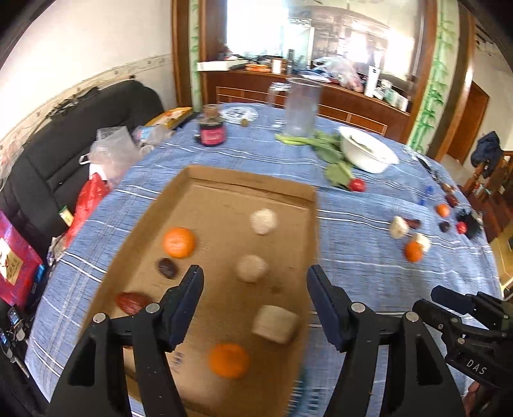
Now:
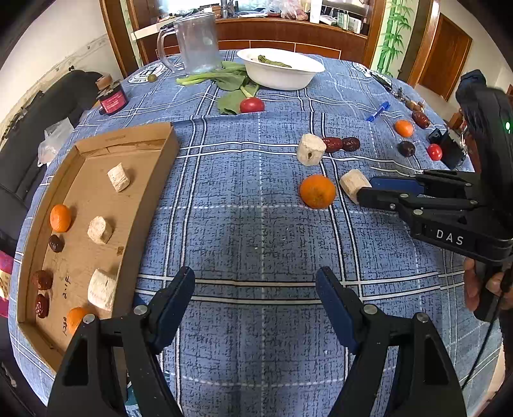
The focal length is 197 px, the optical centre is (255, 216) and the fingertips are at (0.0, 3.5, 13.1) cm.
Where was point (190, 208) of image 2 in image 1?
[333, 261]
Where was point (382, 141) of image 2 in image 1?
[431, 222]
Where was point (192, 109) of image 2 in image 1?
[310, 175]
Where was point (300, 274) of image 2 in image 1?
[402, 308]
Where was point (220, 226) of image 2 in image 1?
[357, 276]
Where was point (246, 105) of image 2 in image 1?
[354, 184]
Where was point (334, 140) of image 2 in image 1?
[409, 222]
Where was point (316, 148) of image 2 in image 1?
[404, 228]
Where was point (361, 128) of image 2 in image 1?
[420, 212]
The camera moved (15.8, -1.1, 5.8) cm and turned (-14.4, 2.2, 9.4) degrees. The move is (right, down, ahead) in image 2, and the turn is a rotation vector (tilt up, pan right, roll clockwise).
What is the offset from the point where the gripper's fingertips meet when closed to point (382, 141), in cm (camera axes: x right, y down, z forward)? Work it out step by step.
Same point in image 1: (431, 222)
Lens distortion: too large to triangulate
Estimated depth ≈ 22.1 cm
Right of the camera ≈ 17.9 cm
Down from the camera ≈ -10.5 cm
From the fingertips = (right, down, depth) - fingertips = (17.9, -10.5, 22.1) - (0.0, 3.5, 13.1) = (17.9, -14.0, 9.0) cm
Would closing now pinch that exact spot? no
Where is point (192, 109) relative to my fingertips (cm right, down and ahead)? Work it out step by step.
Same point in image 1: (310, 175)
Lens distortion: too large to triangulate
Estimated depth ≈ 25.0 cm
Right of the camera ≈ -9.4 cm
Down from the camera ≈ -15.7 cm
From the fingertips = (right, down, depth) - fingertips = (-9.4, -15.7, 25.0) - (0.0, 3.5, 13.1) = (-9.4, -19.2, 11.9) cm
Would closing now pinch that exact spot? no
